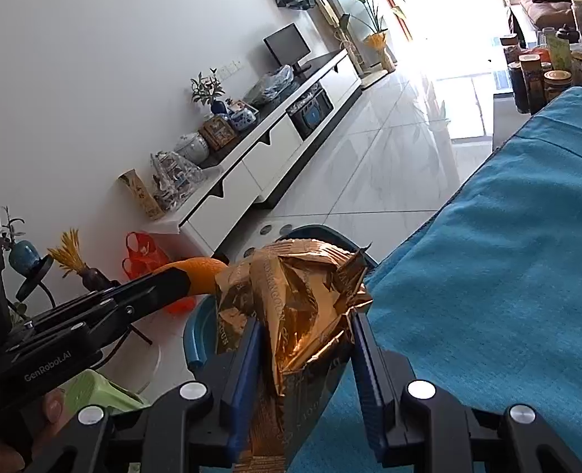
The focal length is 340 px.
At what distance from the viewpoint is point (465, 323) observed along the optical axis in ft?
0.467

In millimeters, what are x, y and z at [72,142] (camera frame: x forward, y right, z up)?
(1385, -1071, 460)

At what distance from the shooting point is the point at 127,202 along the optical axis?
1.600 m

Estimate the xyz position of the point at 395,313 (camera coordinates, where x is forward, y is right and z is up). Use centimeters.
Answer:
(16.8, 5.4, -4.0)

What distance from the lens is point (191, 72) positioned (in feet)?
6.105

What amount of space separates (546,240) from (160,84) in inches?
78.69

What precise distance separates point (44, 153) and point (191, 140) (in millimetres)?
792

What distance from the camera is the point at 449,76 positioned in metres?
2.196

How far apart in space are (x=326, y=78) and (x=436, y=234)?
2387 mm

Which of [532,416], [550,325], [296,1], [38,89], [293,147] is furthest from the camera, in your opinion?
[296,1]

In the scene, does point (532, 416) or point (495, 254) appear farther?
point (495, 254)

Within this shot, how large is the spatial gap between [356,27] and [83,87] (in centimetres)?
232.9

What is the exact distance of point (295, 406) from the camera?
9.6 centimetres

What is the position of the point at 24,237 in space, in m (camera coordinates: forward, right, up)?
(1.132, -1.133, 0.005)

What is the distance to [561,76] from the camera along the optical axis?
2.030 ft

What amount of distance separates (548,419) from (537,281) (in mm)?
70

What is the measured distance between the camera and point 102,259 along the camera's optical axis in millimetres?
1504

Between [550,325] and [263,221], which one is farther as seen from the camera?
[263,221]

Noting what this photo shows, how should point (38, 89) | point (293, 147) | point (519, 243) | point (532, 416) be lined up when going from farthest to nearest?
point (293, 147) > point (38, 89) > point (519, 243) > point (532, 416)

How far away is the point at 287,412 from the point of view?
0.308ft

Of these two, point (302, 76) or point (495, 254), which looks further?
point (302, 76)

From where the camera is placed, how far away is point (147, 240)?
153.5cm

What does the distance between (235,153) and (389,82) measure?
66.07 inches
